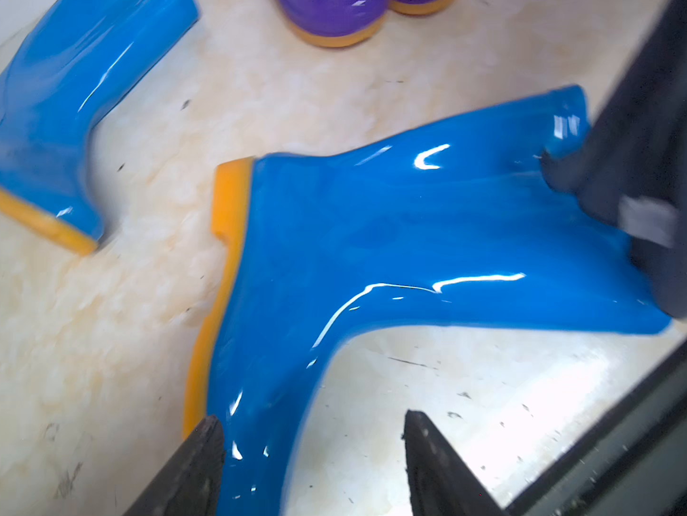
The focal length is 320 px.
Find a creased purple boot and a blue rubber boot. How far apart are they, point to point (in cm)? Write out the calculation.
Creased purple boot: pixel (334, 13), depth ≈ 28.6 cm
Blue rubber boot: pixel (12, 142), depth ≈ 28.0 cm
Difference across the image ≈ 30.6 cm
Depth difference = 28.6 - 28.0 = 0.6 cm
Distance = √(difference across the image² + depth difference²) = √(30.6² + 0.6²) = 30.6 cm
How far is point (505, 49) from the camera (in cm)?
27.7
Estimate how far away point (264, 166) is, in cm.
22.1
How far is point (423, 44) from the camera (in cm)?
29.5
